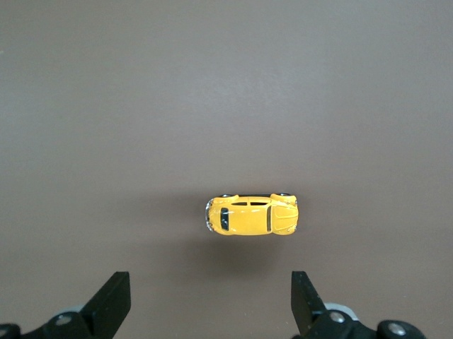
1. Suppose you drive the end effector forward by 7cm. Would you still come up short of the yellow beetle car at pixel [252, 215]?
Yes.
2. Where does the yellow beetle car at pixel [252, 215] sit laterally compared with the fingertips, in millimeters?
Right: 36mm.
